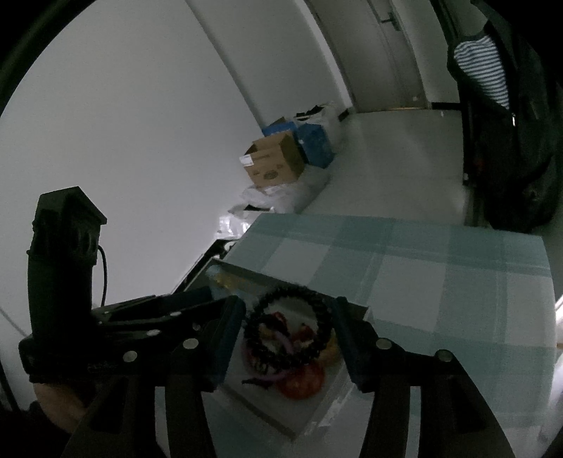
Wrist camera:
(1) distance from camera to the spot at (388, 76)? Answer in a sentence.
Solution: The spot at (388, 76) has a depth from the camera of 149 centimetres.
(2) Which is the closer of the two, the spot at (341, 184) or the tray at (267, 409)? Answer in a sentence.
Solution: Between the spot at (341, 184) and the tray at (267, 409), the one more in the foreground is the tray at (267, 409).
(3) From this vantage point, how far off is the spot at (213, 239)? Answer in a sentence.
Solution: The distance from the camera to the spot at (213, 239) is 110 centimetres.
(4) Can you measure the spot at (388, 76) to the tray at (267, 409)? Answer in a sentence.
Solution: Measured point to point, the spot at (388, 76) and the tray at (267, 409) are 246 centimetres apart.
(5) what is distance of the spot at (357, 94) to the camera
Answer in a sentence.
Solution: From where the picture was taken, the spot at (357, 94) is about 184 centimetres away.
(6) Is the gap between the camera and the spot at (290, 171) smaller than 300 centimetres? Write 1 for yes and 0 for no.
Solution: 1
